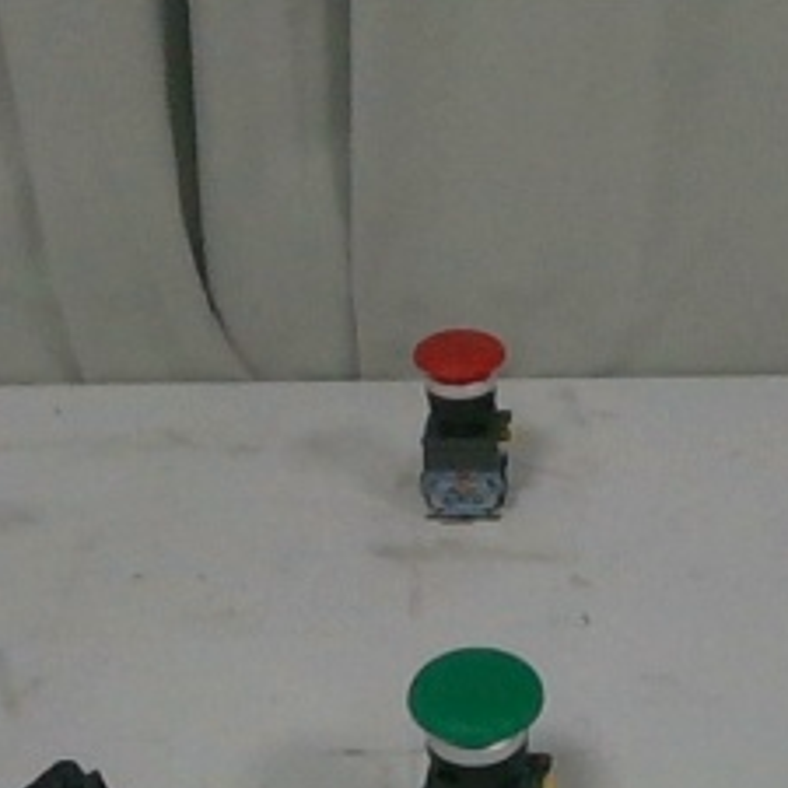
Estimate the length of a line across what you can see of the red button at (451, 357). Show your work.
Physical span: about 3.7 cm
Edge pixels: (415, 357), (506, 357)
Apparent span = 506 - 415 = 91 px
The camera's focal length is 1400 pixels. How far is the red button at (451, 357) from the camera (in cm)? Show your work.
Depth = focal length * physical span / apparent span = 1400 * 3.7 / 91 = 56.9 cm
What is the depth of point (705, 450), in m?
0.647
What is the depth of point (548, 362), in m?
0.696
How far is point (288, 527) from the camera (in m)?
0.598
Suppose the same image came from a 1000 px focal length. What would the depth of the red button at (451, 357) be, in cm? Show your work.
Depth = focal length * physical span / apparent span = 1000 * 3.7 / 91 = 40.7 cm
